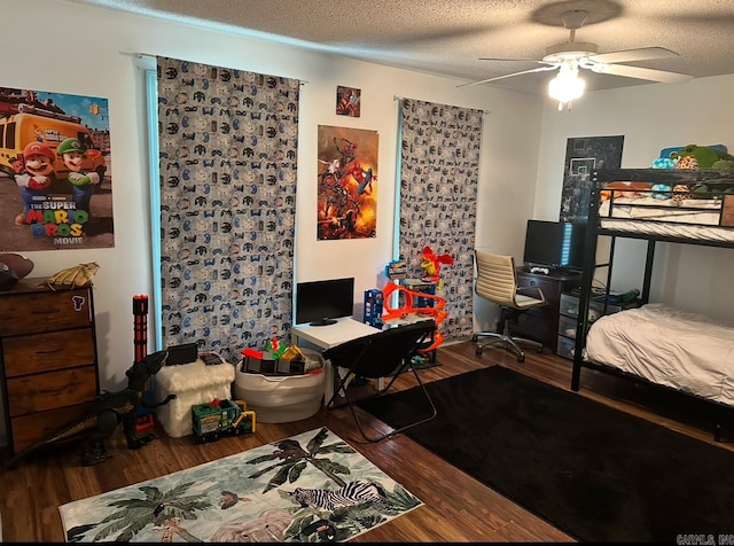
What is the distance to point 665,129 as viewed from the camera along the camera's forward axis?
450cm

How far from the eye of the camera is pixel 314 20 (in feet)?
9.87

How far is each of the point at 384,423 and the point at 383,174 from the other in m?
2.13

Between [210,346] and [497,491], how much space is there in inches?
83.9

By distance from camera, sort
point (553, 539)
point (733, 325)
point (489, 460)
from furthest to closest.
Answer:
1. point (733, 325)
2. point (489, 460)
3. point (553, 539)

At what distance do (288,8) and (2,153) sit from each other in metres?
1.79

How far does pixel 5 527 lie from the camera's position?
2.29 meters

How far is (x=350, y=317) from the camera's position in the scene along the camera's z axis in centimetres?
418

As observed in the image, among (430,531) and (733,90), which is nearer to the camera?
(430,531)

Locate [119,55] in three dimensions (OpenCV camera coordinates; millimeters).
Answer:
(-1521, -1337, 3088)

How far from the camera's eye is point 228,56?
347 cm

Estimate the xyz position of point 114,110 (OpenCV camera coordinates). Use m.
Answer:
(-1.56, -1.00, 3.11)

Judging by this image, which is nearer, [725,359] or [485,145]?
[725,359]

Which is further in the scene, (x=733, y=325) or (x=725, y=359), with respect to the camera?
(x=733, y=325)

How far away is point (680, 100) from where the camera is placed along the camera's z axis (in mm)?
4375

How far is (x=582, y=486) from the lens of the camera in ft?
9.04

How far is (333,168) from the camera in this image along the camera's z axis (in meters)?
4.05

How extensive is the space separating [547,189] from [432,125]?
1.72m

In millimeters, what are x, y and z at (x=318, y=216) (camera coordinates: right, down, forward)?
(-392, -456, 4035)

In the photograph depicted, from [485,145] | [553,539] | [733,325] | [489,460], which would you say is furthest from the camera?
[485,145]

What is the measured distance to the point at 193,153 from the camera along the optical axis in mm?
3326

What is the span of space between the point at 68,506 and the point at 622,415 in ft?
11.6

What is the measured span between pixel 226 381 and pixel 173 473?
65cm
